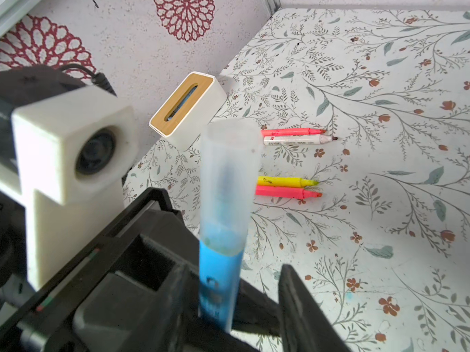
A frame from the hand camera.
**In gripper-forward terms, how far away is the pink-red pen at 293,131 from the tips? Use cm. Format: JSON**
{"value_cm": 30.7}

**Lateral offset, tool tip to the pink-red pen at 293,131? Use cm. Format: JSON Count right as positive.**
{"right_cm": 10.8}

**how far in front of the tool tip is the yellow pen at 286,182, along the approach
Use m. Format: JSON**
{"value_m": 0.234}

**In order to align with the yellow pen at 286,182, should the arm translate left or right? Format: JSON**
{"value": "right"}

